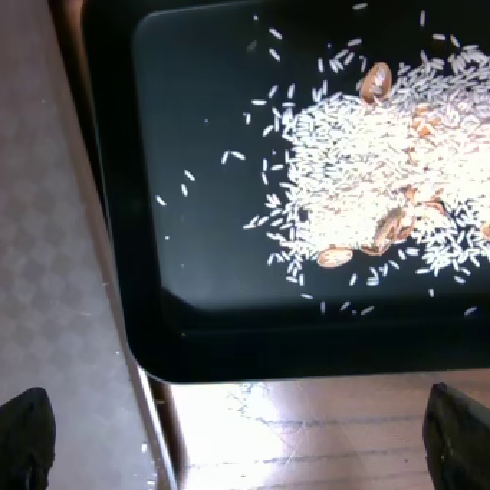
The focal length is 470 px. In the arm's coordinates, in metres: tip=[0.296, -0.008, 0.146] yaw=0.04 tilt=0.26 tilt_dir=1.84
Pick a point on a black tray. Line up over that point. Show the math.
Black tray: at (223, 325)
Where the gripper would land: (249, 272)
Offset right in the picture ≈ -0.013 m
Offset up in the picture ≈ -0.030 m
Picture right, in the arm's axes = (cos(yaw), sin(yaw)) = (cos(0.04), sin(0.04)) = (0.999, 0.040)
Picture up, in the arm's axes = (-sin(yaw), cos(yaw)) = (-0.040, 0.999)
Move = offset right × picture right + offset up × picture up = -0.013 × (0.999, 0.040) + (-0.030) × (-0.040, 0.999) = (-0.012, -0.030) m
Target = tip + move = (0.296, -0.008) + (-0.012, -0.030) = (0.284, -0.038) m
Length of the move = √((-0.012)² + (-0.030)²) = 0.032 m
Lined up before moving (within 0.02 m)? 0.032 ≥ 0.02, so no
